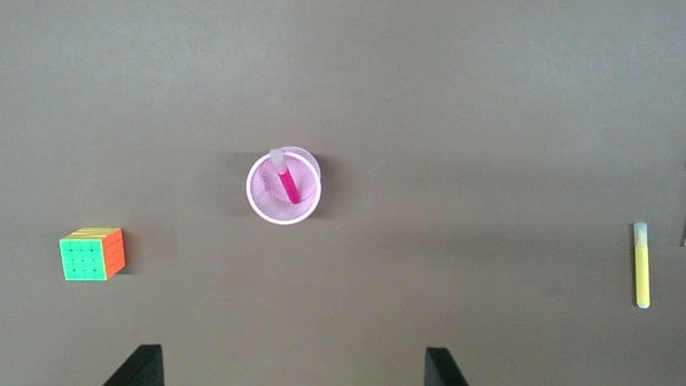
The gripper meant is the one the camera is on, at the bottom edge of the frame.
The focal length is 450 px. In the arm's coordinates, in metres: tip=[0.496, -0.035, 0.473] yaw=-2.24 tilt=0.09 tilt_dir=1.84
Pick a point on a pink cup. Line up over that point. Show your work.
Pink cup: pixel (286, 186)
Where the gripper would land: (332, 198)
Offset right in the image: about -0.057 m
Offset up in the image: about 0.025 m
Image right, in the arm's axes = (cos(yaw), sin(yaw)) = (cos(-2.24), sin(-2.24)) = (-0.620, -0.784)
Image up, in the arm's axes = (-sin(yaw), cos(yaw)) = (0.784, -0.620)
Move = offset right * image right + offset up * image up = -0.057 * (-0.620, -0.784) + 0.025 * (0.784, -0.620) = (0.055, 0.029) m
Target = tip + move = (0.496, -0.035) + (0.055, 0.029) = (0.551, -0.006) m
Distance to move = sqrt(0.055^2 + 0.029^2) = 0.062 m
Lined up before the move (within 0.02 m)? 0.062 >= 0.02, so no
